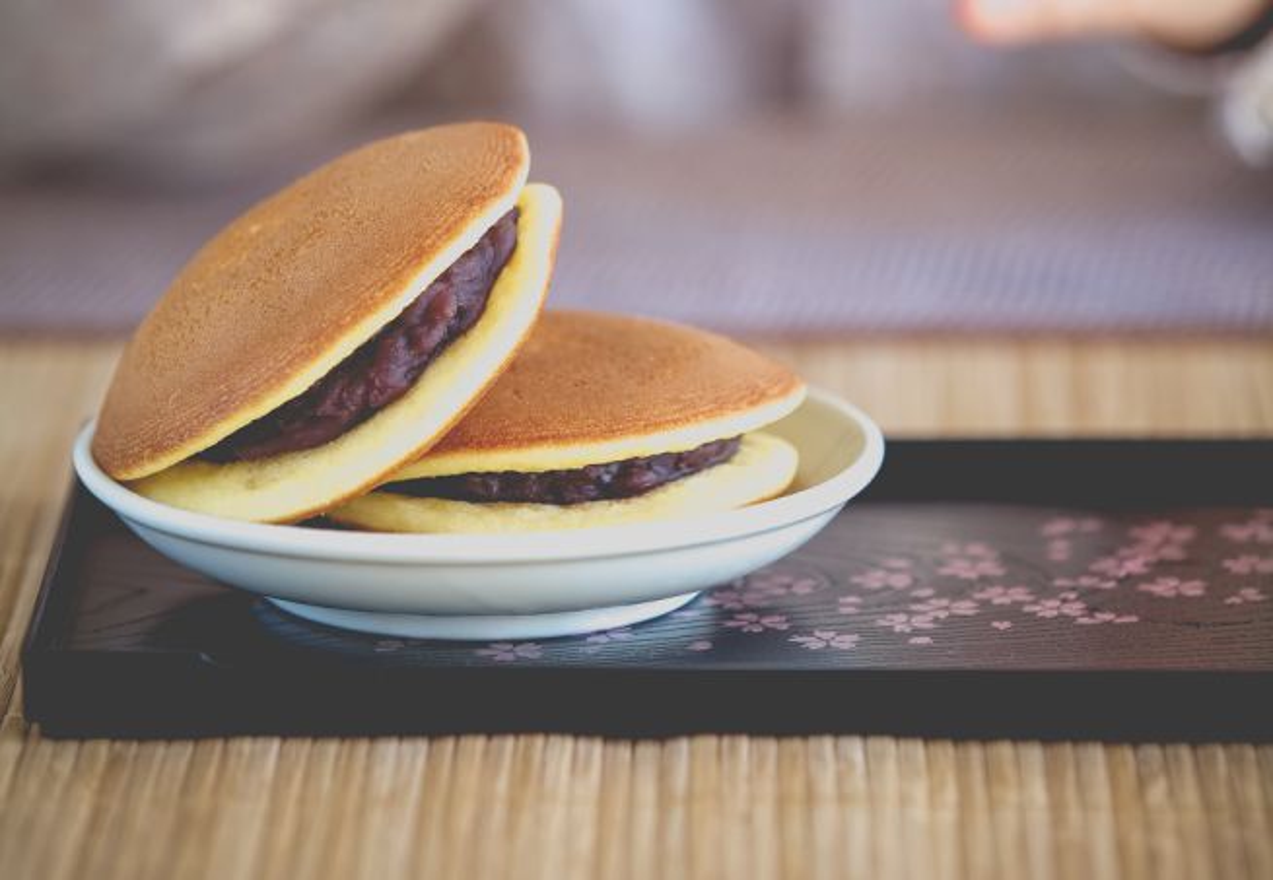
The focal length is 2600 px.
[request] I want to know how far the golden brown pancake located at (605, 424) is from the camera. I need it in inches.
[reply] 18.4 inches, roughly.
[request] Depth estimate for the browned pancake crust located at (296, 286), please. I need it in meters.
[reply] I'd say 0.470 meters.
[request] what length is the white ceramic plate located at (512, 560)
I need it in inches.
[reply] 5.2 inches.
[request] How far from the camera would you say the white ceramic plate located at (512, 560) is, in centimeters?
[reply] Roughly 44.7 centimeters from the viewpoint.
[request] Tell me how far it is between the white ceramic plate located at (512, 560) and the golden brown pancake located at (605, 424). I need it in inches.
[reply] Somewhere around 1.4 inches.
